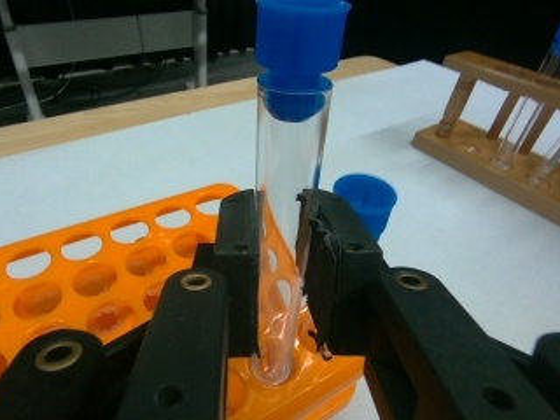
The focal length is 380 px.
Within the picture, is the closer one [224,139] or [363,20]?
[224,139]

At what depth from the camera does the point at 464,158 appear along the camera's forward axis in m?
0.345

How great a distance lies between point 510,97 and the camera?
1.152 feet

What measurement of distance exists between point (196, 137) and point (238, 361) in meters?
0.260

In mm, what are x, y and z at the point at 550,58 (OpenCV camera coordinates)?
(190, -107, 286)

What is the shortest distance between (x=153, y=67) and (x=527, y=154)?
2.110 metres

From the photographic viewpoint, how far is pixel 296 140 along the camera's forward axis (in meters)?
0.066

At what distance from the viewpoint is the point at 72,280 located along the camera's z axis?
152mm

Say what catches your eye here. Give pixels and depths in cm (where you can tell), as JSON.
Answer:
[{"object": "clear test tube", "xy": [293, 175]}, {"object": "orange rack", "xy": [49, 289], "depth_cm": 14.9}]

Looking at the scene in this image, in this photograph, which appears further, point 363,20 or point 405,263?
point 363,20

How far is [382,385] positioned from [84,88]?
2089mm

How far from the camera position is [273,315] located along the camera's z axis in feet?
0.300

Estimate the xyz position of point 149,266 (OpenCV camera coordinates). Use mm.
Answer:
(-59, 26, 167)

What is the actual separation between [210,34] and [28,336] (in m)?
2.333

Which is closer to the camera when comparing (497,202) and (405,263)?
(405,263)

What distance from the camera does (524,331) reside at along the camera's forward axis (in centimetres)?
22.4

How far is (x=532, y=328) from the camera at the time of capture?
22.7 cm

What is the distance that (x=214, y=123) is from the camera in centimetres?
37.1
